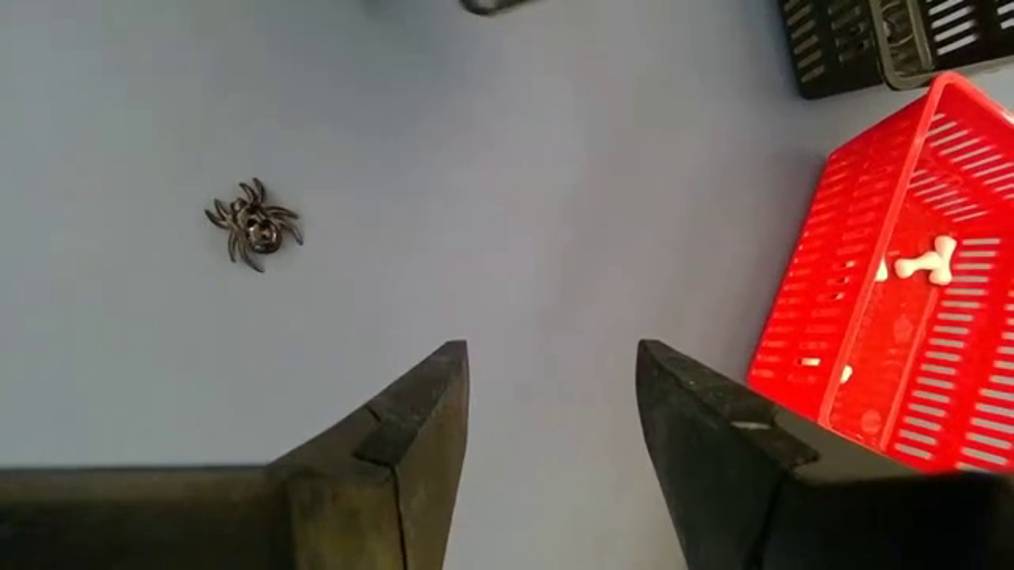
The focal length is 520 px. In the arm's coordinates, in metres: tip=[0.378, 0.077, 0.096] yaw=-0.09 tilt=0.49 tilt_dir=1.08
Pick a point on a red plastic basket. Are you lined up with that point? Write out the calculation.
Red plastic basket: at (838, 285)
Going straight down, the gripper lands at: (481, 351)
Error right in the picture ≈ 0.136 m
Error up in the picture ≈ 0.027 m
Picture right, in the arm's axes = (cos(yaw), sin(yaw)) = (cos(-0.09), sin(-0.09)) = (0.996, -0.090)
Picture up, in the arm's axes = (-sin(yaw), cos(yaw)) = (0.090, 0.996)
Move = error right × picture right + error up × picture up = 0.136 × (0.996, -0.090) + 0.027 × (0.090, 0.996) = (0.138, 0.015) m
Goal = tip + move = (0.378, 0.077) + (0.138, 0.015) = (0.516, 0.092) m
Distance to move = √(0.138² + 0.015²) = 0.139 m
Lined up (within 0.02 m)? 0.139 ≥ 0.02, so no
